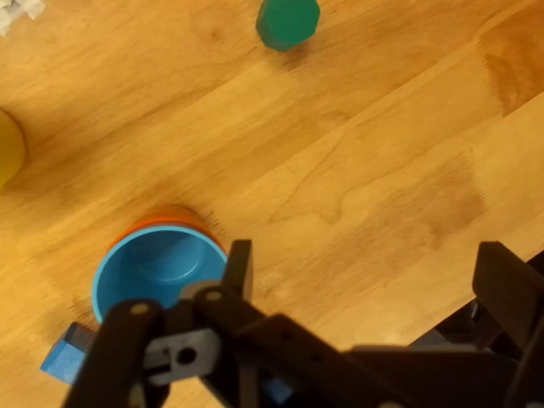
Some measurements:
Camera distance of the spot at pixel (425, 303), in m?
Depth: 0.400 m.
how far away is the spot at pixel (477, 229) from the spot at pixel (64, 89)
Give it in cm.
About 37.1 cm apart.
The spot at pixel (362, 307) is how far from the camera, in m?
I'd say 0.387 m.
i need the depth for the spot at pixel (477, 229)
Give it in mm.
Close to 393 mm.
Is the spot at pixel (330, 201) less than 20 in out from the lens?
yes
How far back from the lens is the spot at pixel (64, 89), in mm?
It's roughly 297 mm from the lens.
